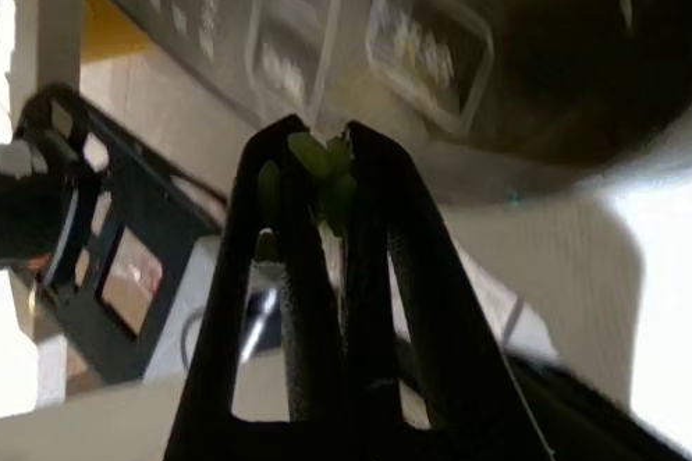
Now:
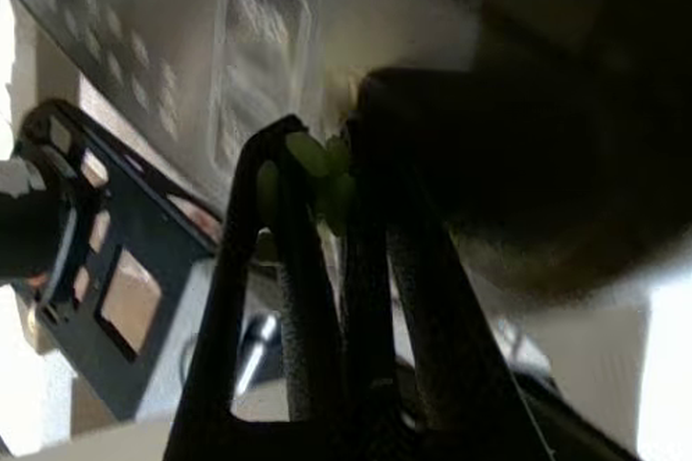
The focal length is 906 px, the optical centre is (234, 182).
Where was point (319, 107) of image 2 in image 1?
[356, 15]
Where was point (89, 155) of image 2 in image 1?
[91, 138]
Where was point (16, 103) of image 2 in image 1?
[14, 91]
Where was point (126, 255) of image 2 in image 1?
[127, 235]
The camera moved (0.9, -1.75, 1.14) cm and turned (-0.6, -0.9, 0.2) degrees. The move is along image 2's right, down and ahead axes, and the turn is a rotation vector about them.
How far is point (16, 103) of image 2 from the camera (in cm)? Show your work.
Same point in image 1: (14, 91)
Lens distortion: small
With the camera's turn undone = (14, 91) rotated by (0.6, 0.9, -0.2) degrees = (28, 83)
Disparity in y = 83 − 103 = -20 px
Pixels from centre = 83 − 182 = -99 px
Depth = (focal length × move down − pixels from centre × move ahead) ÷ disparity = (906 × (-1.75) − (-99) × 1.14) ÷ (-20) = (-1585.5 − (-112.86)) ÷ (-20) = -1472.64 ÷ (-20) = 73.6 cm
